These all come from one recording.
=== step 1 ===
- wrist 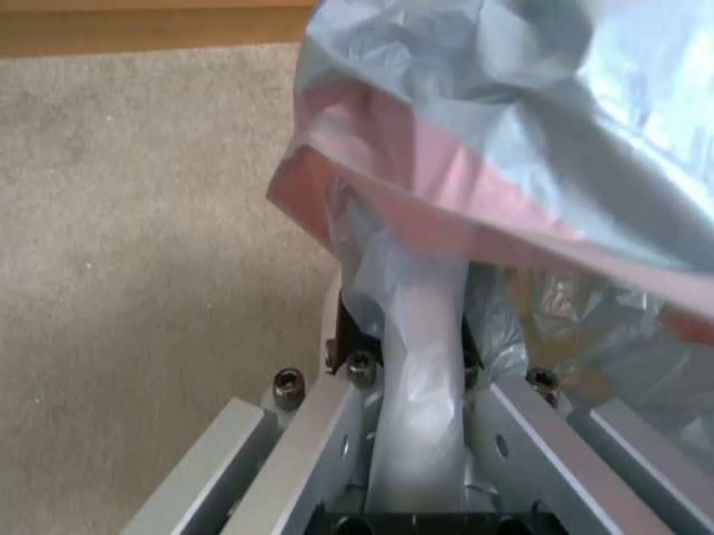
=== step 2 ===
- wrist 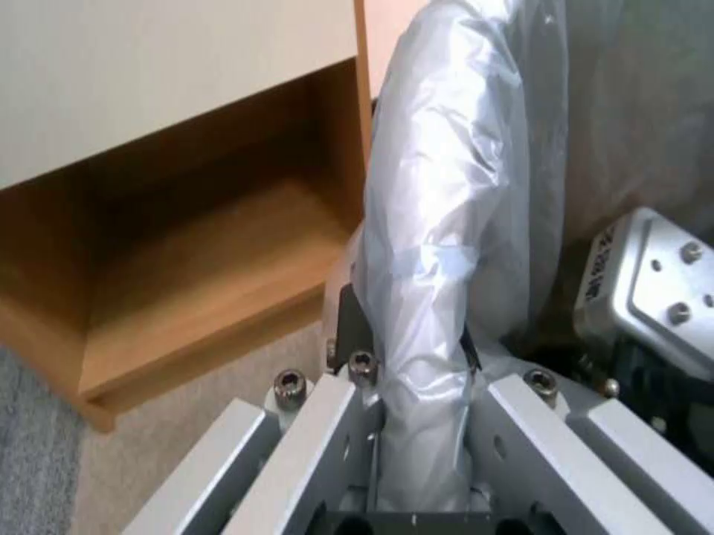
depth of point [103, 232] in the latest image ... 57.6 centimeters
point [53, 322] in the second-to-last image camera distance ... 32.9 centimeters
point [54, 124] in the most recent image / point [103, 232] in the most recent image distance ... 37.0 centimeters
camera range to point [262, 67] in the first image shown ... 44.9 centimeters
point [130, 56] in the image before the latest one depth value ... 40.3 centimeters
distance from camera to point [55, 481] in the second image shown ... 45.3 centimeters
